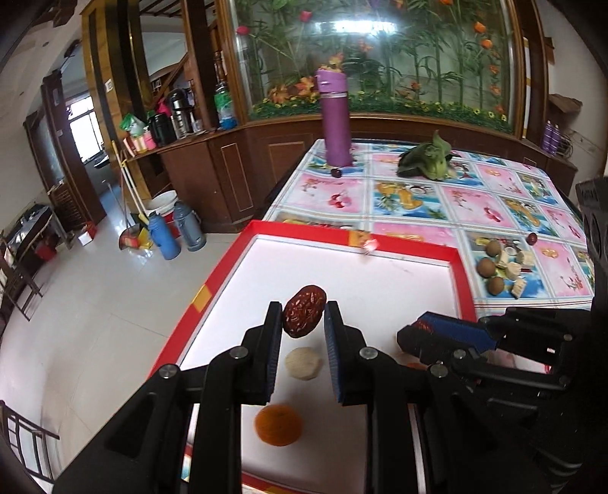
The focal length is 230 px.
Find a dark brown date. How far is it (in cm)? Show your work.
Pixel: (303, 312)
Edges: (285, 330), (324, 291)
Span in the image = √((324 − 285)² + (330 − 291)²) = 55 px
True span ≈ 2.9 cm
Distance from the camera = focal length × true span ÷ span in the image = 230 × 2.9 ÷ 55 = 12.1 cm
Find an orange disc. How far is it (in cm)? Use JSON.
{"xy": [277, 422], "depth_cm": 12.2}
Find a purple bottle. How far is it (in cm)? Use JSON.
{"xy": [330, 83], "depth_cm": 37.8}
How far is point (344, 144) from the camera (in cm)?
47.3
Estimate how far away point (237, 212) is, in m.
1.583
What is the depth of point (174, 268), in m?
1.468
